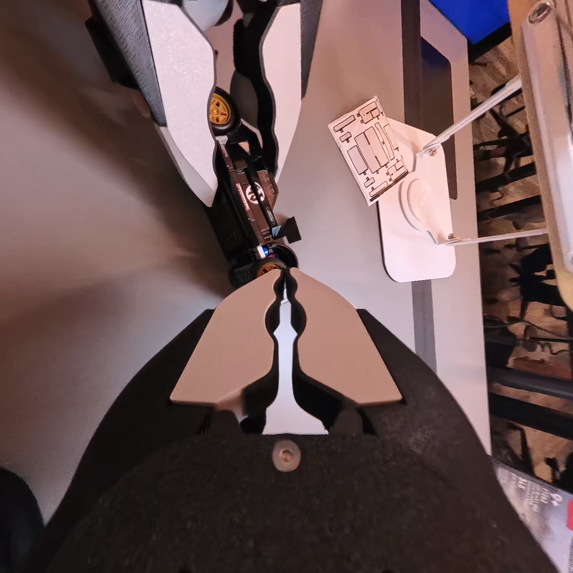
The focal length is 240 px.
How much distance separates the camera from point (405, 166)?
325 mm

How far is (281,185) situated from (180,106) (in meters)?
0.14

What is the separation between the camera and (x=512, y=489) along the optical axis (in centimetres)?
33.3

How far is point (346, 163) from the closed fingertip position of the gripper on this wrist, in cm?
21.8

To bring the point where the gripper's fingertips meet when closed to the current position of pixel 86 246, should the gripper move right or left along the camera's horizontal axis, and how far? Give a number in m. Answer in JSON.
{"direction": "left", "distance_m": 0.141}

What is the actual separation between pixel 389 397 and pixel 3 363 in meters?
0.22

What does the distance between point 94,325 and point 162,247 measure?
7.2 cm

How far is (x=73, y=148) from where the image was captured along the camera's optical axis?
0.552 feet

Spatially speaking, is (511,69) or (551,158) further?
(511,69)

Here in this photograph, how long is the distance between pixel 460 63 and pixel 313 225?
490mm

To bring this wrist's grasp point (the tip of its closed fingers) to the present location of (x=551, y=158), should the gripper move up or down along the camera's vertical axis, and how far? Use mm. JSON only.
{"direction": "up", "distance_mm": 95}

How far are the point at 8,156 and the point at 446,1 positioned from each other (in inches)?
25.52

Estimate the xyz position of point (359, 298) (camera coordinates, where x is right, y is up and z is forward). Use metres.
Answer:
(0.089, -0.015, 0.291)

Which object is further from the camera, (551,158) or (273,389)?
(551,158)

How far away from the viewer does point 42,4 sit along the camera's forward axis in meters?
0.17

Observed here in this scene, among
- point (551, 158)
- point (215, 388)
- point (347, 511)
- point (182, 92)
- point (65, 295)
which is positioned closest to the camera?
point (347, 511)

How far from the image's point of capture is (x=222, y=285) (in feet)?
0.70

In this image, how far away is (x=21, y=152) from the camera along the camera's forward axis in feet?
0.51

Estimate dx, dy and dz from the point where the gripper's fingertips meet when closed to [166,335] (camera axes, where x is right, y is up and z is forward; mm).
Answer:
(-94, -47, 45)

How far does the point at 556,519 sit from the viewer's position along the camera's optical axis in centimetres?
29.0

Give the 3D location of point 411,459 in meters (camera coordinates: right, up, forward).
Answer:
(0.026, -0.035, 0.049)

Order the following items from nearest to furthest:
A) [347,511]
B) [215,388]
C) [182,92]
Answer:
[347,511]
[215,388]
[182,92]

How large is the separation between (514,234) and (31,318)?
0.44 meters

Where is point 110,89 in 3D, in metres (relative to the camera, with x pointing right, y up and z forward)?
(-0.132, 0.148, 0.181)

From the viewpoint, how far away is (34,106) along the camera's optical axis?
6.29 inches

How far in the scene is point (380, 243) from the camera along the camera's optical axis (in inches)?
12.36

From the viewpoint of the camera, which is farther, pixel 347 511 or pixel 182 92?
pixel 182 92
